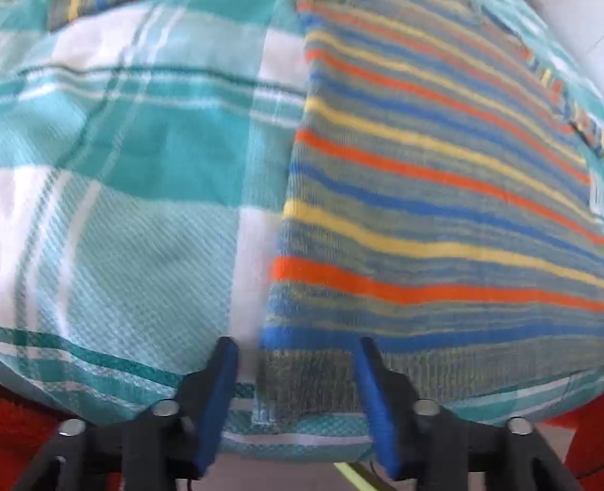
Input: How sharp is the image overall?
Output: The image is somewhat soft and slightly blurry.
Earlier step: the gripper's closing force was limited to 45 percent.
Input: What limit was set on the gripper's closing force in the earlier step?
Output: 45 percent
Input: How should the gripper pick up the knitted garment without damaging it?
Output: Gently pinch a hem edge
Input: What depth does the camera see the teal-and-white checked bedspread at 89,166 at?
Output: 5.1 in
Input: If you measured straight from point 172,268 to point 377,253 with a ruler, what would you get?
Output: 3.7 in
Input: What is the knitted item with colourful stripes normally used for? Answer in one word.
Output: Wearing
